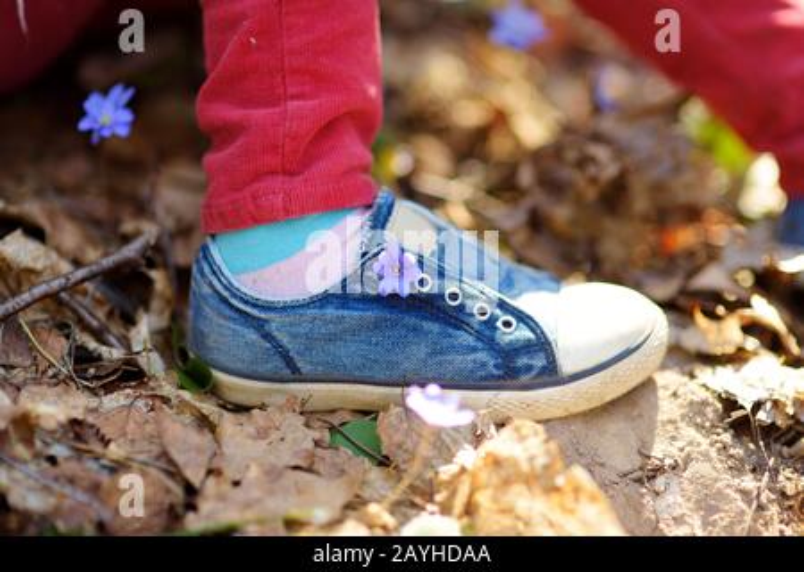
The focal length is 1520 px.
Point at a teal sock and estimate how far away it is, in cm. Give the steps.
Pixel: (272, 240)
Edge pixels: (222, 258), (356, 211)
Span in the image = √((356 - 222)² + (258 - 211)²) = 142 px
True span ≈ 5.9 cm
Depth = focal length × true span / span in the image = 1520 × 5.9 / 142 = 63.2 cm
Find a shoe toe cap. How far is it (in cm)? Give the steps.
Pixel: (601, 324)
Edge pixels: (556, 342), (653, 302)
Span in the image = √((653 - 556)² + (342 - 302)²) = 105 px
True span ≈ 4.4 cm
Depth = focal length × true span / span in the image = 1520 × 4.4 / 105 = 63.7 cm
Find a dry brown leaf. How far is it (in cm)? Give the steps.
Pixel: (524, 488)
Edge pixels: (442, 472), (611, 508)
Span in the image = √((611 - 442)² + (508 - 472)²) = 173 px
True span ≈ 6.5 cm
Depth = focal length × true span / span in the image = 1520 × 6.5 / 173 = 57.1 cm
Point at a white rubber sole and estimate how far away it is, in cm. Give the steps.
Pixel: (470, 399)
Edge pixels: (220, 395), (660, 363)
Span in the image = √((660 - 220)² + (395 - 363)²) = 441 px
True span ≈ 18.5 cm
Depth = focal length × true span / span in the image = 1520 × 18.5 / 441 = 63.8 cm
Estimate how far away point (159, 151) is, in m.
0.843
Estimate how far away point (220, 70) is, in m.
0.619
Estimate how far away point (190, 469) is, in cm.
58.2
